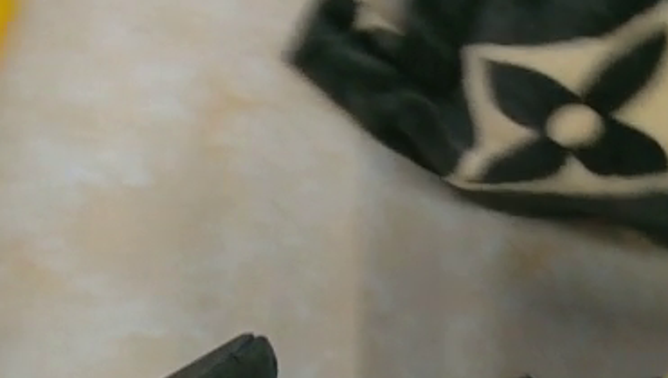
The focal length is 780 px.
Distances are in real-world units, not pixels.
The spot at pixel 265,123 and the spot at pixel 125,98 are 6.4 centimetres apart.
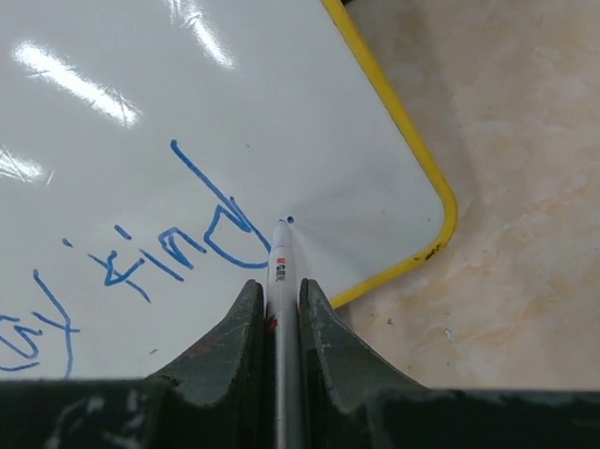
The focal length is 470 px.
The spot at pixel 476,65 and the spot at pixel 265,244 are 17.0 centimetres apart.
